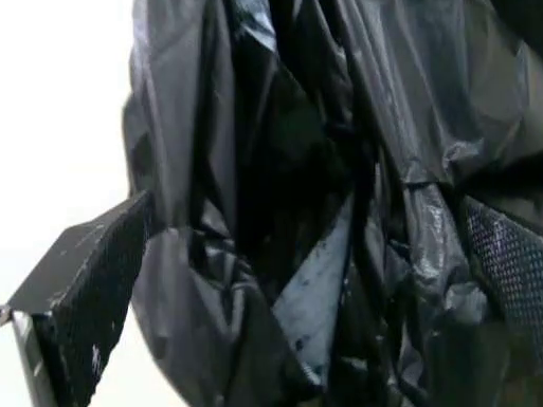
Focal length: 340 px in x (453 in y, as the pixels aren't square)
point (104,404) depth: 17.3 in
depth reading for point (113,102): 11.4 in
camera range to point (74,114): 12.1 in
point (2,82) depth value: 12.6 in
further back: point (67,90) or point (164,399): point (164,399)
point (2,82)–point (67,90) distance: 3.2 in
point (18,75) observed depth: 12.3 in
